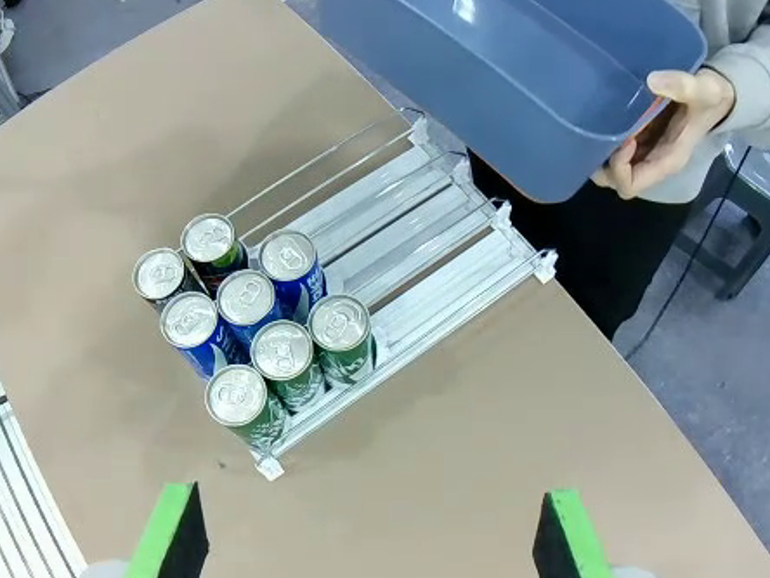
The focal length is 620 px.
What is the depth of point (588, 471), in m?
0.598
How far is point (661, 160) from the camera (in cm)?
40.7
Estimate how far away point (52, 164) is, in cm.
77.0
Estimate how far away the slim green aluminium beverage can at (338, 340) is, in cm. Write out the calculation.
Physical size: about 4.6 cm
Edge pixels: (317, 347), (370, 330)
Apparent size = sqrt((370 - 317)^2 + (347 - 330)^2) = 56 px
Depth = focal length * physical size / apparent size = 620 * 4.6 / 56 = 50.9 cm
